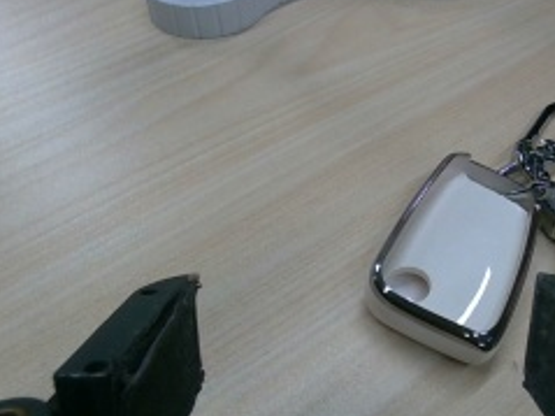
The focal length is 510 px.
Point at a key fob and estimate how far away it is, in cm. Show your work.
Location: (453, 261)
Edges: (397, 225), (520, 287)
Size in the image = √((520 - 397)² + (287 - 225)²) = 138 px
Actual size ≈ 4.1 cm
Distance from the camera = focal length · actual size / size in the image = 510 · 4.1 / 138 = 15.2 cm
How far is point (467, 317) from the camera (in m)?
0.140
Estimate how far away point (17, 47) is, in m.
0.232
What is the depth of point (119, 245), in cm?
16.8
